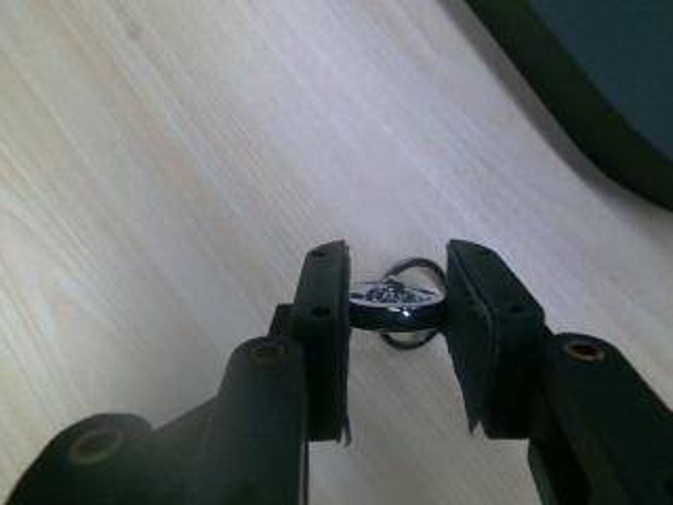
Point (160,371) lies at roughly 16 centimetres from the camera.
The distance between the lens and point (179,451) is 6 centimetres.
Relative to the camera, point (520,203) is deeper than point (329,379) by 7 centimetres.
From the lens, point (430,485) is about 15 centimetres away.
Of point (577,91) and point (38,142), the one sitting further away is point (38,142).
